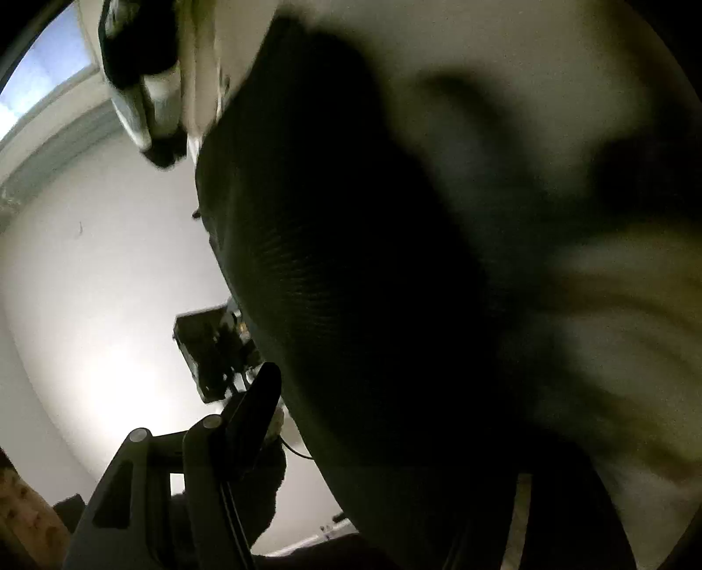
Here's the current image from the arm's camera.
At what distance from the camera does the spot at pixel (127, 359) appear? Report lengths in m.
1.309m

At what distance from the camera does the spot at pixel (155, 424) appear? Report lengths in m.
1.348m

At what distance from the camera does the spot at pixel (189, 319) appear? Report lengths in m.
0.440m

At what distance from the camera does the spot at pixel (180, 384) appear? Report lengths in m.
1.469m

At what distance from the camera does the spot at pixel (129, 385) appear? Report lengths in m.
1.296m

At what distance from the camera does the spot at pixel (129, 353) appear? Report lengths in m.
1.318m

